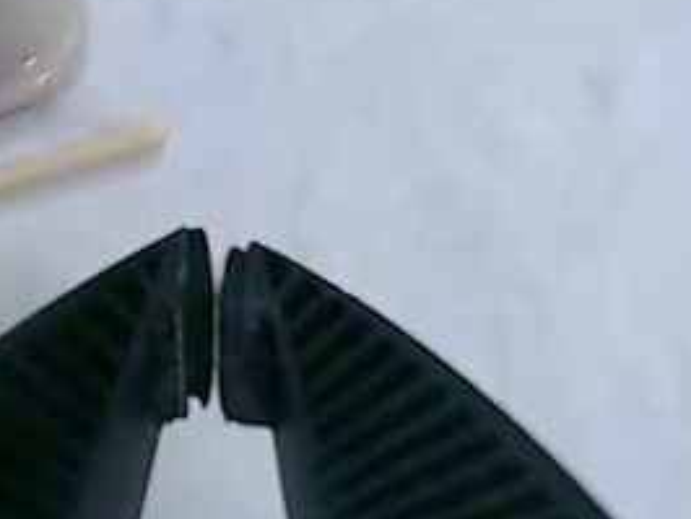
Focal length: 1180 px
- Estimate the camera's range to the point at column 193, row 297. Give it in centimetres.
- Approximately 13.5 centimeters.
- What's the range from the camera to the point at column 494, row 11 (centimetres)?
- Approximately 23.7 centimeters.
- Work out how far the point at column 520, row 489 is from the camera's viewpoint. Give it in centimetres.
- Approximately 9.9 centimeters.
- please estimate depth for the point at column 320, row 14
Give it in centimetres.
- Approximately 23.9 centimeters.
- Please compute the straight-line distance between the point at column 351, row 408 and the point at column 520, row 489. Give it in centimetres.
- Approximately 1.8 centimeters.
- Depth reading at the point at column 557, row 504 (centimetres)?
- Approximately 9.7 centimeters.
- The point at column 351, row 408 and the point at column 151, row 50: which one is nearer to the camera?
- The point at column 351, row 408.
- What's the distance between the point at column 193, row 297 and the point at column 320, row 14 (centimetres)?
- Approximately 11.9 centimeters.
